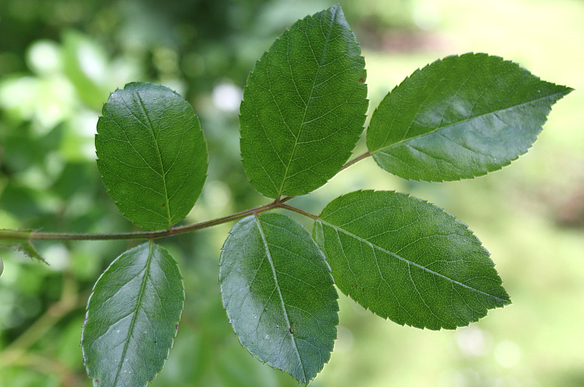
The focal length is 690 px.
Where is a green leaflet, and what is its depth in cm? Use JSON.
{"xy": [460, 119], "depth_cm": 14.6}
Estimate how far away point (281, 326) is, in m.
0.138
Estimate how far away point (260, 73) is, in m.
0.141
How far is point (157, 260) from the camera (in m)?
0.147
